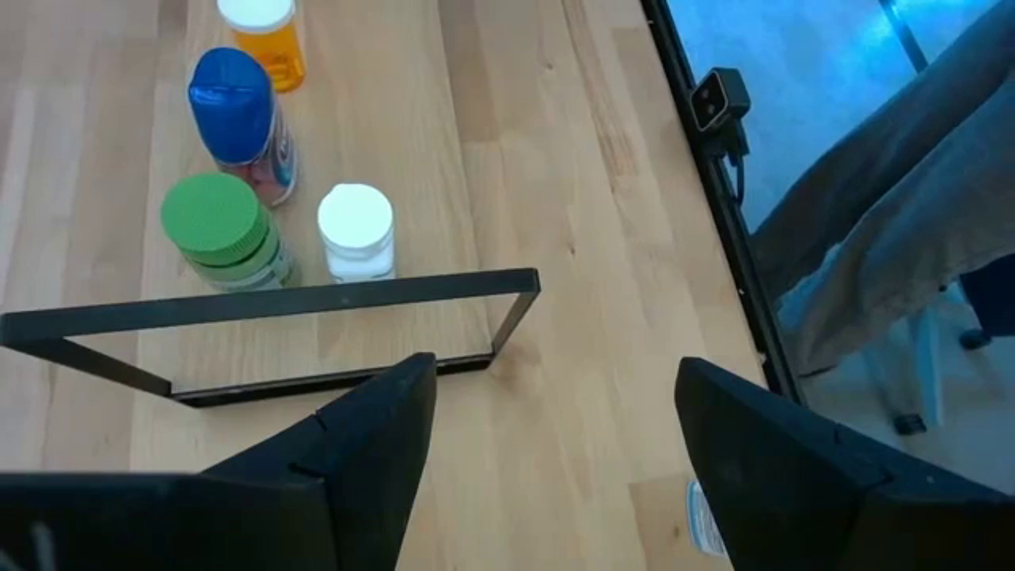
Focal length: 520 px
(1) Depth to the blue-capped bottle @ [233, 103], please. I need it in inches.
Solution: It's roughly 10.9 inches from the lens.
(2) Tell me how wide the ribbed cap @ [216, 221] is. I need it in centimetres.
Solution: My estimate is 4.4 centimetres.
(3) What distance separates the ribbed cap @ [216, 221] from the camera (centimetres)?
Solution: 24.9 centimetres from the camera.
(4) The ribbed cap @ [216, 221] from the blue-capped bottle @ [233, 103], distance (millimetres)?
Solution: roughly 73 millimetres
